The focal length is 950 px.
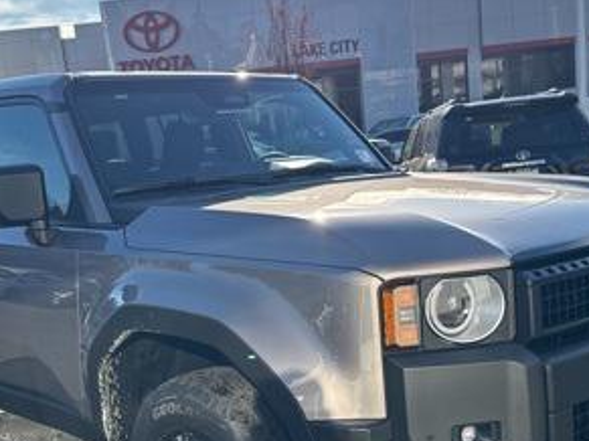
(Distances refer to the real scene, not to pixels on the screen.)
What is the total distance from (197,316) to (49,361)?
1.14 metres

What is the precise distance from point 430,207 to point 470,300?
552 millimetres

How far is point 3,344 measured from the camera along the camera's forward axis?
426 cm

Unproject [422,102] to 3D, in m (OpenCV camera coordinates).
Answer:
(5.37, -4.95, 40.51)

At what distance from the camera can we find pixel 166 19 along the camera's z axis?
32853mm

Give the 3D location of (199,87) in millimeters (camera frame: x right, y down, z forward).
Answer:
(-438, -606, 4423)

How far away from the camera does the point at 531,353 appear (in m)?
2.81

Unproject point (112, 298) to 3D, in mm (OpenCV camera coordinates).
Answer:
(-676, 290, 3510)

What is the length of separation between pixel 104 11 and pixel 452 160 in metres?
25.6

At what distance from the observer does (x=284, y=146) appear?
14.5 ft

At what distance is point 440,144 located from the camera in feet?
31.3

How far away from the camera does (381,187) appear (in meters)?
3.90

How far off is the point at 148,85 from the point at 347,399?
6.73 ft

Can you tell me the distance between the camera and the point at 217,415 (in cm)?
306

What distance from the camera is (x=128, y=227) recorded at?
358cm

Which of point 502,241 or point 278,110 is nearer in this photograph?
point 502,241

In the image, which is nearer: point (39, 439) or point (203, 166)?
point (203, 166)

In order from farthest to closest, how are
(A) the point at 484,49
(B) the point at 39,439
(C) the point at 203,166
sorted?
(A) the point at 484,49, (B) the point at 39,439, (C) the point at 203,166

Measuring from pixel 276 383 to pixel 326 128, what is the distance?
2110mm

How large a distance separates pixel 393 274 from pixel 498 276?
326mm

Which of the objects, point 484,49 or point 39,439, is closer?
point 39,439

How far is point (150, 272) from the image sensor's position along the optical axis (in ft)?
11.1

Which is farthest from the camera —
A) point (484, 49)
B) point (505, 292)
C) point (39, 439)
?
point (484, 49)
